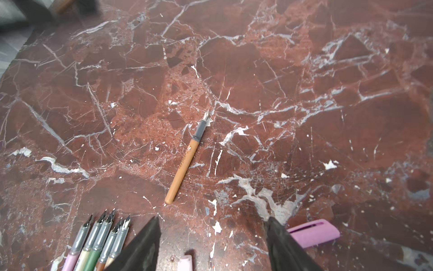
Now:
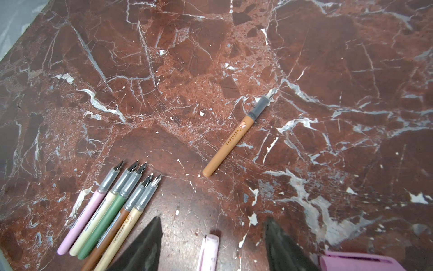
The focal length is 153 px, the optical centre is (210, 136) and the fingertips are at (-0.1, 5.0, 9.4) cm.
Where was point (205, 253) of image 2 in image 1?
out of view
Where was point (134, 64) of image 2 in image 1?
[90, 121]
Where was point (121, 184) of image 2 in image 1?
[93, 239]
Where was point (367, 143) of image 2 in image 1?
[286, 134]
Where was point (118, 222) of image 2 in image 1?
out of view
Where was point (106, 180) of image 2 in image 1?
[77, 240]
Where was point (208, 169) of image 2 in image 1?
[170, 196]
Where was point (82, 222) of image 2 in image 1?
out of view
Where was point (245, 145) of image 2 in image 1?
[198, 165]
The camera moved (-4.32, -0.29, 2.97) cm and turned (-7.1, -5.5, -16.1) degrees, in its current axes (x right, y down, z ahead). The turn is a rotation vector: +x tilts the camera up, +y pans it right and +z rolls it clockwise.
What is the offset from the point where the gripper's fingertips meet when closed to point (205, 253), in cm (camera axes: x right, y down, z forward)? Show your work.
Match in image 1: out of view, so can't triangulate
Depth by eye ≈ 14.7 cm
Right of the camera ≈ -0.5 cm
Down from the camera ≈ 10.6 cm
Offset = (right, down, depth) − fingertips = (-0.5, 10.6, 14.7) − (-0.1, 5.0, 9.4) = (-0.4, 5.6, 5.3) cm
Would the fingertips close on that exact spot? no
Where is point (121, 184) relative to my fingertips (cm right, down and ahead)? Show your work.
Match in image 1: (93, 239)
Lens distortion: small
Corrected for the turn = (93, 239) rotated by (7.1, 5.5, 16.1) degrees = (102, 179)
Disparity in x = 102 − 121 = -19 px
Pixels from centre = 102 − 210 = -108 px
Depth = (focal length × move right − pixels from centre × move ahead) ÷ disparity = (153 × (-4.32) − (-108) × 2.97) ÷ (-19) = (-660.96 − (-320.76)) ÷ (-19) = -340.2 ÷ (-19) = 17.9 cm
Right of the camera ≈ -10.5 cm
Down from the camera ≈ 5.3 cm
Offset = (right, down, depth) − fingertips = (-10.5, 5.3, 17.9) − (-0.1, 5.0, 9.4) = (-10.4, 0.3, 8.5) cm
Would the fingertips close on that exact spot? no
